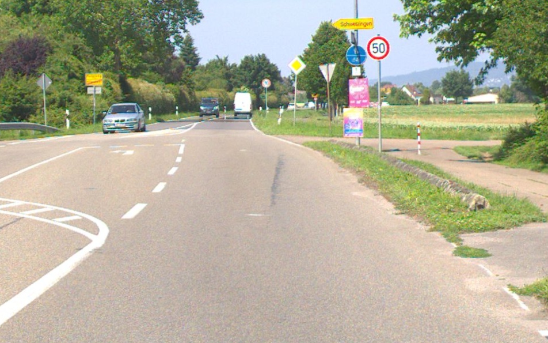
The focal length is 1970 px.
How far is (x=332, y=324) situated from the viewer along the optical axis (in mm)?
13548

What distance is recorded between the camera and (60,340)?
12.5m

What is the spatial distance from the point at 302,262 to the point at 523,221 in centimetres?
555

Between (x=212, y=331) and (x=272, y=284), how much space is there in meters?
3.12

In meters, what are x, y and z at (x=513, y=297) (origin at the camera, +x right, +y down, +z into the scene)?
(1.86, 0.98, 15.35)

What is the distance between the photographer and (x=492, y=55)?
53380 millimetres

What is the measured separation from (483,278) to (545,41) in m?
26.2

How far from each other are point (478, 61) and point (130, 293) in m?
39.0

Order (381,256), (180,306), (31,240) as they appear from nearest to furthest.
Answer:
(180,306) → (381,256) → (31,240)

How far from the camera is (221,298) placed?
49.2 ft

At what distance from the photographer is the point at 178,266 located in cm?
1770

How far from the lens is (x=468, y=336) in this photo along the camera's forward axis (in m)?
12.9

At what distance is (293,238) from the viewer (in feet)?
68.0

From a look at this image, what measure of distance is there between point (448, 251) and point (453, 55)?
122 ft

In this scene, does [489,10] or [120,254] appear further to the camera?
[489,10]

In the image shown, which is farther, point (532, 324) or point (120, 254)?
point (120, 254)

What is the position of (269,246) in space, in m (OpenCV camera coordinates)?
(-0.05, 0.75, 19.91)

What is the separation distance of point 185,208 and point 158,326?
1225cm

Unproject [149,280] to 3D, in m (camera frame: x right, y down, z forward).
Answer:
(-1.02, 0.89, 16.37)

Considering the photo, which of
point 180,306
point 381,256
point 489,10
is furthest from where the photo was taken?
point 489,10

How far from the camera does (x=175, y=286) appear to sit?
15.9 m

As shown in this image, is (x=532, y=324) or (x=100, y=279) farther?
(x=100, y=279)

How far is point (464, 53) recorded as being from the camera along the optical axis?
55.1m
